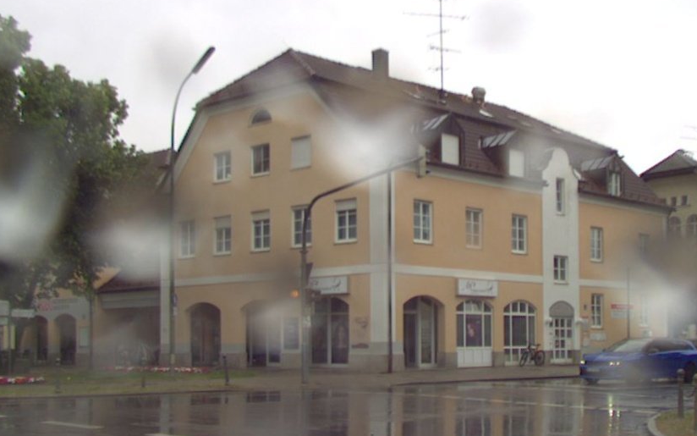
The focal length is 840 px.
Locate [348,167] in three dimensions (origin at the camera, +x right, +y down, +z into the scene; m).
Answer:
(0.03, -1.86, 32.89)

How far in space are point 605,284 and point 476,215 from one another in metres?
9.31

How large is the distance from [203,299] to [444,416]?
1180cm

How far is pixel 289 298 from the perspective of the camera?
34.0 meters

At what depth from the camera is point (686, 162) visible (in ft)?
195

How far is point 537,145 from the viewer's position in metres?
43.1

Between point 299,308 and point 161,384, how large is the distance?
7.72m

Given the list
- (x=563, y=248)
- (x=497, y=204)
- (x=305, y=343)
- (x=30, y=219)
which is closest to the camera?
(x=30, y=219)

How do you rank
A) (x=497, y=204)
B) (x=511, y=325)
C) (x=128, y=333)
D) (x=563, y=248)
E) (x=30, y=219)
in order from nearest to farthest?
1. (x=30, y=219)
2. (x=497, y=204)
3. (x=563, y=248)
4. (x=511, y=325)
5. (x=128, y=333)

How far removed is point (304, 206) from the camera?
34.0 meters

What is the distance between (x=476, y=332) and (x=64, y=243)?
16.6 meters

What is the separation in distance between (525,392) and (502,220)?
288 inches

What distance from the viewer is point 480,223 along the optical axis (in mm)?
35483

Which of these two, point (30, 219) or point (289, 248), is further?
point (289, 248)

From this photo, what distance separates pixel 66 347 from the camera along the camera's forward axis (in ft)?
155

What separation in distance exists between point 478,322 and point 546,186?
6729mm

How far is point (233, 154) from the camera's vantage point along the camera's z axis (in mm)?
36828

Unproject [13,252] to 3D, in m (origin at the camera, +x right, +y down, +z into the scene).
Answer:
(-11.47, 1.16, 28.91)

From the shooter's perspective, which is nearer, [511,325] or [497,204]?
[497,204]

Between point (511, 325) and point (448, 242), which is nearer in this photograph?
point (448, 242)

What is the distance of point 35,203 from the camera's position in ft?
100

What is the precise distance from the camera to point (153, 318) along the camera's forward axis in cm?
4406

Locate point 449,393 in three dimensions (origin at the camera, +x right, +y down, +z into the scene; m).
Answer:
(4.04, 6.73, 33.02)
